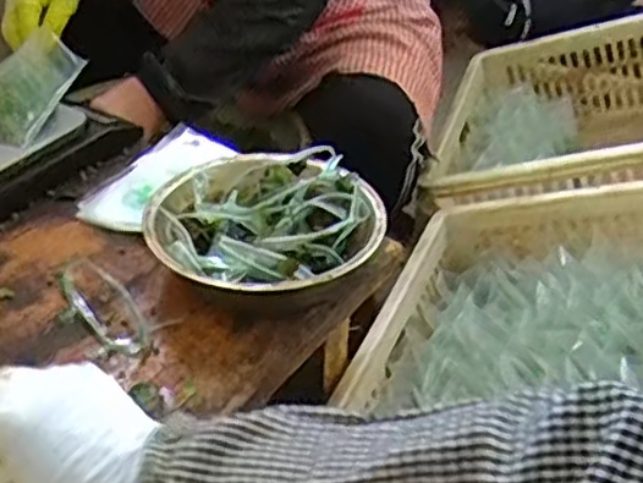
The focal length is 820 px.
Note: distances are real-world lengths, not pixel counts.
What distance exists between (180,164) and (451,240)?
370mm

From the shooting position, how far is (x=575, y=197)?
941mm

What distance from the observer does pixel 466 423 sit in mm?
332

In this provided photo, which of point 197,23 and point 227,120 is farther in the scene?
point 227,120

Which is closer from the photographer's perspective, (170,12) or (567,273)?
(567,273)

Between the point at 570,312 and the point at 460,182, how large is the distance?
0.296 metres

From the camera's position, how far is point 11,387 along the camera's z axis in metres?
0.396

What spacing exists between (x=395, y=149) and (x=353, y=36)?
0.170 m

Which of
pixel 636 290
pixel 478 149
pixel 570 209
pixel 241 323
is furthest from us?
pixel 478 149

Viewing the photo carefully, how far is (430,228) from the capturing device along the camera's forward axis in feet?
3.222

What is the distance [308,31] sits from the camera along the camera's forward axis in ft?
3.511

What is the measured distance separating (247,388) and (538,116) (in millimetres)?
771

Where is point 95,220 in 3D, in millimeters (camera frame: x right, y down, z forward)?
(-208, -19, 747)

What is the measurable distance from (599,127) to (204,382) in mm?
1107

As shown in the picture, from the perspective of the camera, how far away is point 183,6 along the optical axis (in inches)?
47.36

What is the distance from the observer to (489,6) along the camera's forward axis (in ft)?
4.863

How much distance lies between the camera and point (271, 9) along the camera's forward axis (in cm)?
99.6

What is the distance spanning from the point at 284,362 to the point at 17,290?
0.235 metres

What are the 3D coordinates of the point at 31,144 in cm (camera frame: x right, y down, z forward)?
(-27.2, -9.1, 75.8)

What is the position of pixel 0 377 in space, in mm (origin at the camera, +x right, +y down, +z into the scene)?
(-161, 68, 406)

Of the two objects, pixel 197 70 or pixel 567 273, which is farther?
pixel 197 70

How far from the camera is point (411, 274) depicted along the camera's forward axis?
88.2 cm

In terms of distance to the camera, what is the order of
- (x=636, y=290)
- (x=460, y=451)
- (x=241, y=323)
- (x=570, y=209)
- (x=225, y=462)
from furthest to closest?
(x=570, y=209), (x=636, y=290), (x=241, y=323), (x=225, y=462), (x=460, y=451)
